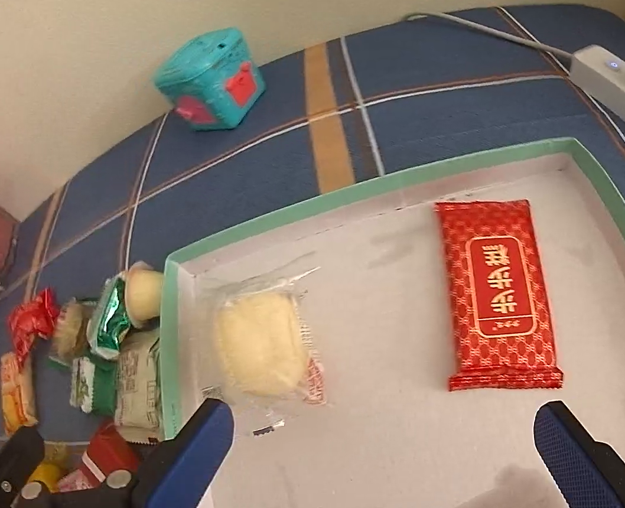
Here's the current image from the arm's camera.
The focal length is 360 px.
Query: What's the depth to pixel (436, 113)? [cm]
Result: Around 26.0 cm.
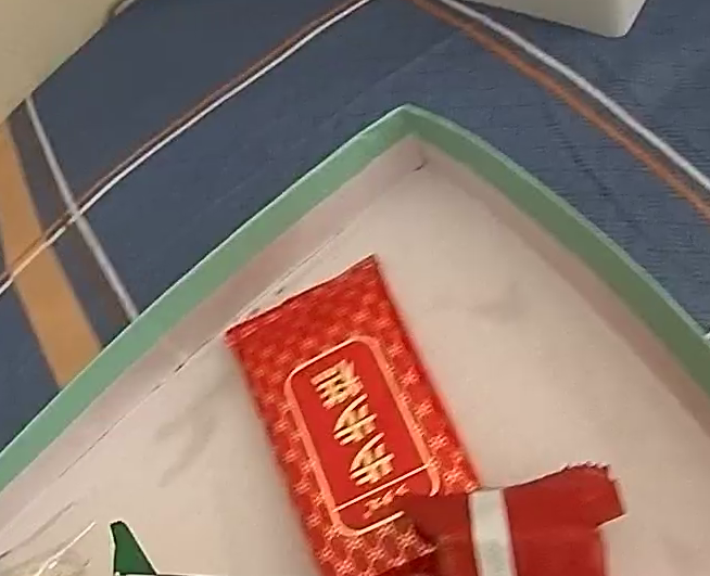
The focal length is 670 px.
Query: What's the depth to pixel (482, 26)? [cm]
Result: Around 28.3 cm.
